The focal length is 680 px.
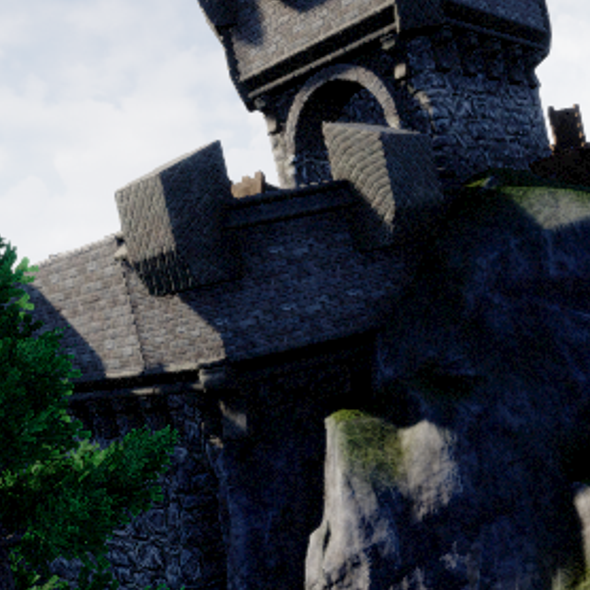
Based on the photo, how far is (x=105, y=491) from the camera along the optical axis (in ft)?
21.6

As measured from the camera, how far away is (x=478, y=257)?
11.1 m

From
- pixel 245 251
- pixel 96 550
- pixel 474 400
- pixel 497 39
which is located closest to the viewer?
pixel 96 550

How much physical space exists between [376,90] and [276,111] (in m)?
3.28

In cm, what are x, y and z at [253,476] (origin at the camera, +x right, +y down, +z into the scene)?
(-56, 297, 1177)

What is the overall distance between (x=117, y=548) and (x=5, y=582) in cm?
943

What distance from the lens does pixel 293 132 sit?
15.7 m

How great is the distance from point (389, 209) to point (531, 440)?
13.8 feet

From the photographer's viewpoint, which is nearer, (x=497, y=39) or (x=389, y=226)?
(x=389, y=226)

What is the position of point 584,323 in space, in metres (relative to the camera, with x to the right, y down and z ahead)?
(4.79, 0.48, 10.52)

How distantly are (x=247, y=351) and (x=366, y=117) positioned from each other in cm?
882

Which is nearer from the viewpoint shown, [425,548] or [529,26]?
[425,548]

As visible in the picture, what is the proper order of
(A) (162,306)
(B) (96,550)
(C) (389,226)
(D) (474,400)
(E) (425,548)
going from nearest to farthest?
1. (B) (96,550)
2. (E) (425,548)
3. (D) (474,400)
4. (C) (389,226)
5. (A) (162,306)

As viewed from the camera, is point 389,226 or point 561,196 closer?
point 389,226

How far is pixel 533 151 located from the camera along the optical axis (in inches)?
615

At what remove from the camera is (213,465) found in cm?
1312

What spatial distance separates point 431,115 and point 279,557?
851cm

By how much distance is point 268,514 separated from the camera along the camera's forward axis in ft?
37.4

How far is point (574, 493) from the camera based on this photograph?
889cm

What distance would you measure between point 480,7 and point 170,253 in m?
8.50

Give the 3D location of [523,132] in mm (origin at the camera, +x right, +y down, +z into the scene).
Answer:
(5471, -3916, 15391)

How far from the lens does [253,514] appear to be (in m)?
11.5

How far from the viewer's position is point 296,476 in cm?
1158
